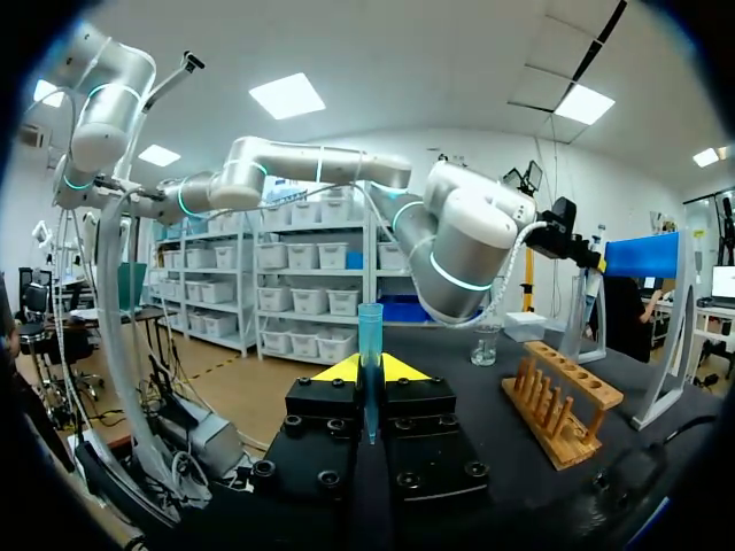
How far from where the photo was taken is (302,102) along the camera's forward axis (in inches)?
76.16

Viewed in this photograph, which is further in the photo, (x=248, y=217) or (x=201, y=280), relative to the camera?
(x=201, y=280)

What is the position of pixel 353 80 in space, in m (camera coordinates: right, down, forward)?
(-0.174, -1.705, 1.720)

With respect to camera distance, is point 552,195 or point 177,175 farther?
point 177,175

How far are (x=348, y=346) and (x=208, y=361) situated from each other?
1519 millimetres

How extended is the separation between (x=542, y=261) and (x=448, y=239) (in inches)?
101.21

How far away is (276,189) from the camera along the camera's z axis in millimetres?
2802

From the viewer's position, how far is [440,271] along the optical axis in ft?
1.066

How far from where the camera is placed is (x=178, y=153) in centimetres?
247.2

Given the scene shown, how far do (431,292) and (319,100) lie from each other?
2393mm

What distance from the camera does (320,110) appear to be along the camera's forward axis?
85.62 inches

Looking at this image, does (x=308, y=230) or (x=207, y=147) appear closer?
(x=308, y=230)

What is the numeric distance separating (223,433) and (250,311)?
6.727 feet

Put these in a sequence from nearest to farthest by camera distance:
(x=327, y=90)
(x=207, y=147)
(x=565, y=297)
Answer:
1. (x=327, y=90)
2. (x=565, y=297)
3. (x=207, y=147)

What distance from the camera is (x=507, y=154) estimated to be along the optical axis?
2.287 metres

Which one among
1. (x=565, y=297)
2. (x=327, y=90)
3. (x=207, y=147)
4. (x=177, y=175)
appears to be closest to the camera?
(x=327, y=90)

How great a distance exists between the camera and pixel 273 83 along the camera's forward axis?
1.567m

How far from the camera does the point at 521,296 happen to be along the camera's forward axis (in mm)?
2238

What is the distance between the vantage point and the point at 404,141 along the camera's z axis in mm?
2514

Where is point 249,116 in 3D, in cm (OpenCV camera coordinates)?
(-139.4, -172.7, 210.3)

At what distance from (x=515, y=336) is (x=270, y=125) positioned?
3.067 m

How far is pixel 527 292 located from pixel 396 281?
131.9cm

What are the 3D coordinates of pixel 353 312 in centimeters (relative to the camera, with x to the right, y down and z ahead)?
(-17.1, 39.7, 213.5)
